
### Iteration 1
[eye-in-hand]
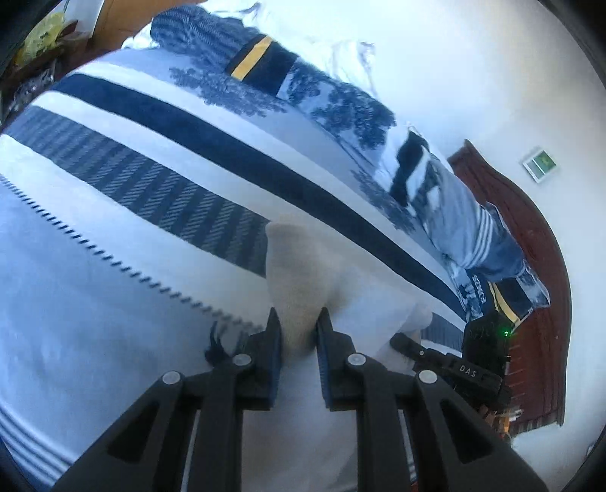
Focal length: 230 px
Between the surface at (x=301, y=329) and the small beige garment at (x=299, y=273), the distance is 33 mm.
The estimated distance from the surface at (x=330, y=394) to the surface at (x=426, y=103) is 1965 mm.

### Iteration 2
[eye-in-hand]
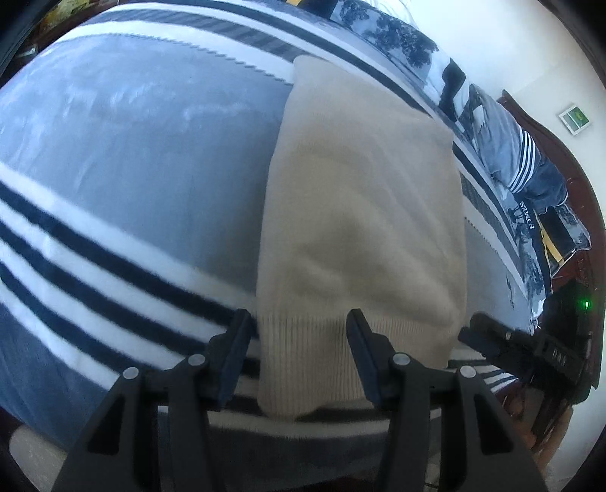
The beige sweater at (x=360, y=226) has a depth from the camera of 141 mm.
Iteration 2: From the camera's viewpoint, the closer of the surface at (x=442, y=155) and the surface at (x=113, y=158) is the surface at (x=113, y=158).
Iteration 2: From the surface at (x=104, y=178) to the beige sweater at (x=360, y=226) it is 170 mm.
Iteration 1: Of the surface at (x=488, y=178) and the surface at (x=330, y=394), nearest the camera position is the surface at (x=330, y=394).
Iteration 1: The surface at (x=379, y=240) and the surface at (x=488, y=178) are 1548 mm apart.
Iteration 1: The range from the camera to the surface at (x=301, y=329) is 118 mm.
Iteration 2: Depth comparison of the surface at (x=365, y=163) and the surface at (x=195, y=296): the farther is the surface at (x=365, y=163).
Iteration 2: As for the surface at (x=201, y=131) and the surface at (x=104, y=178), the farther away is the surface at (x=201, y=131).
